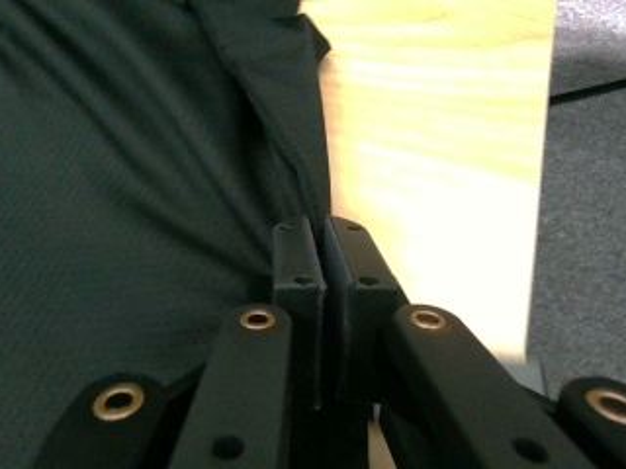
In camera coordinates, the surface at x=400, y=110 has a depth of 0.164 meters.
Depth-wise, of the surface at x=562, y=174 and the surface at x=280, y=34, the nearer is the surface at x=280, y=34.
The surface at x=497, y=135 appears at a camera distance of 0.160 meters.
In camera coordinates, the surface at x=495, y=319 has a depth of 0.128 meters.
The camera's distance to the surface at x=585, y=104 comes out to 1.076 meters.
